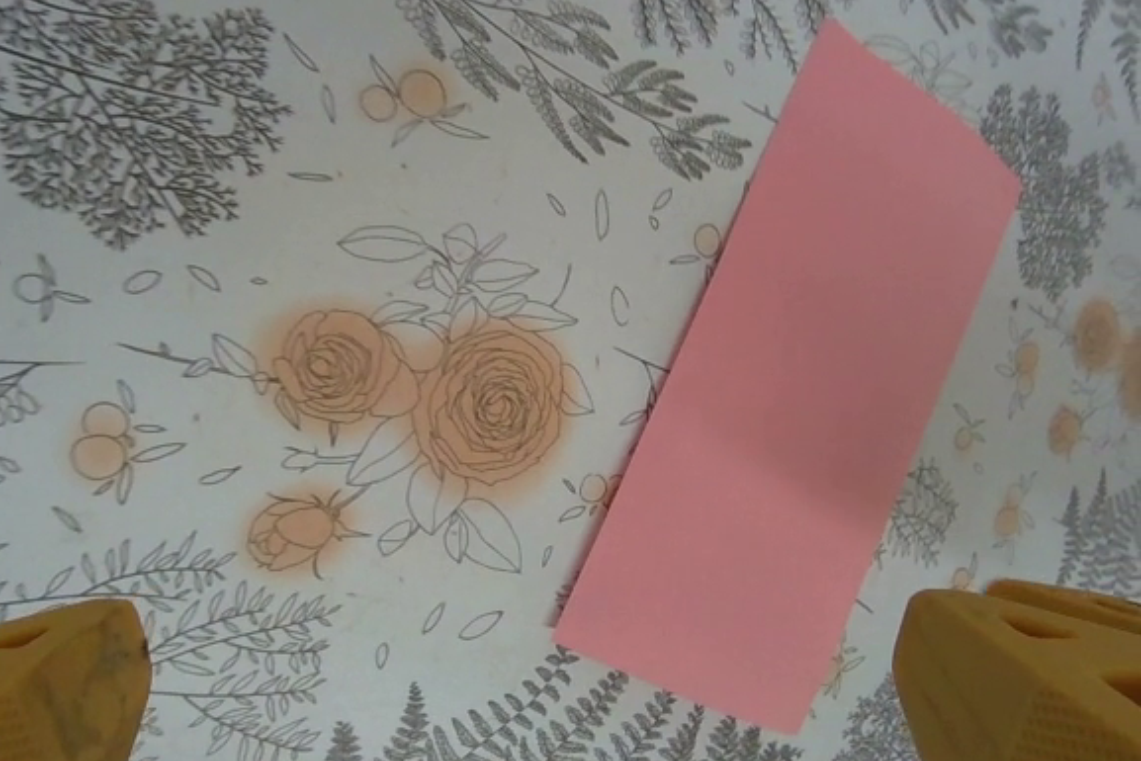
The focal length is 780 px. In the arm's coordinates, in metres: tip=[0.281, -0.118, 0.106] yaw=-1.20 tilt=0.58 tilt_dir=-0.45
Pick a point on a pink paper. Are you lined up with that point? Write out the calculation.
Pink paper: at (716, 590)
Spot straight below the gripper: (338, 472)
Error right in the picture ≈ 0.112 m
Error up in the picture ≈ -0.049 m
Picture right, in the arm's axes = (cos(yaw), sin(yaw)) = (cos(-1.20), sin(-1.20)) = (0.362, -0.932)
Picture up, in the arm's axes = (-sin(yaw), cos(yaw)) = (0.932, 0.362)
Move = error right · picture right + error up · picture up = 0.112 · (0.362, -0.932) + (-0.049) · (0.932, 0.362) = (-0.005, -0.122) m
Goal = tip + move = (0.281, -0.118) + (-0.005, -0.122) = (0.276, -0.240) m
Length of the move = √((-0.005)² + (-0.122)²) = 0.122 m
Lined up (within 0.02 m)? 0.122 ≥ 0.02, so no
